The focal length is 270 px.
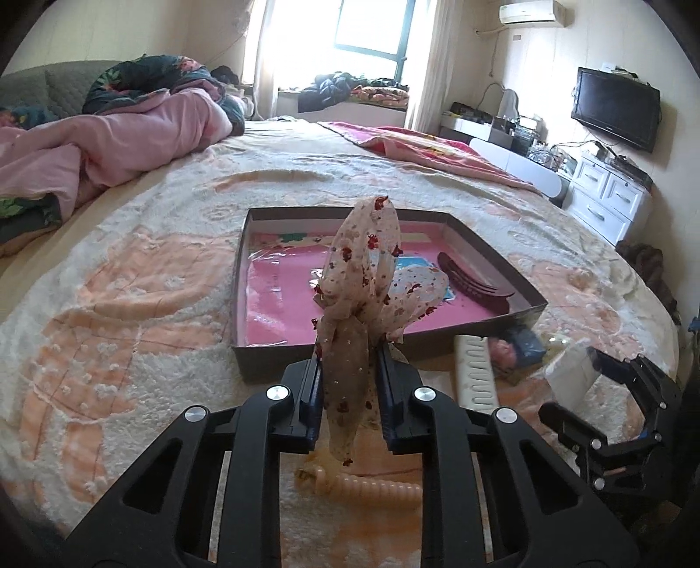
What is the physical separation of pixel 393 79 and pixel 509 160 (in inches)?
78.15

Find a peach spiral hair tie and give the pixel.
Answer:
(372, 485)

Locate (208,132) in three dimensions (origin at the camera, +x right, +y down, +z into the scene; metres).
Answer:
(-0.465, -0.482, 0.705)

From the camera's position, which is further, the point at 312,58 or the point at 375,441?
the point at 312,58

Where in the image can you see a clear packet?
[569,372]

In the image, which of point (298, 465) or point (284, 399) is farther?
point (298, 465)

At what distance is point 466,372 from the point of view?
0.163m

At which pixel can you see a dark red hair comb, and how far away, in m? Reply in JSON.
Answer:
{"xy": [475, 282], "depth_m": 0.295}

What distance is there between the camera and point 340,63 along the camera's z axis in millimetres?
2418

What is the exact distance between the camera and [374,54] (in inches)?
97.50

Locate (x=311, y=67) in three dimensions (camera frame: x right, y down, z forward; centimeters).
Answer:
(-42.6, -237.4, 231.8)

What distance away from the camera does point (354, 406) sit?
0.096 meters

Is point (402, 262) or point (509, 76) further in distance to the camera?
point (509, 76)

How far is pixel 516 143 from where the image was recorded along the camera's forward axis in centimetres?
190.0

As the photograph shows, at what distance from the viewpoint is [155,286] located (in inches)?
9.38

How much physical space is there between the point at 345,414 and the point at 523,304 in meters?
0.266

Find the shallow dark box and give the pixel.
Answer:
[280,363]

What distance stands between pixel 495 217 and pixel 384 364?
22.77 inches

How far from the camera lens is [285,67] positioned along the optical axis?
220.5 cm

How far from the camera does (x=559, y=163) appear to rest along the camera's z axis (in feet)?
4.812

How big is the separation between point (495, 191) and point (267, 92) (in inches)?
91.55

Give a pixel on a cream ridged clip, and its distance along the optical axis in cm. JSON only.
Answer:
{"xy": [475, 376], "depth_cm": 15.9}

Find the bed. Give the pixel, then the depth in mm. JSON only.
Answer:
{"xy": [145, 280], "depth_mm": 244}
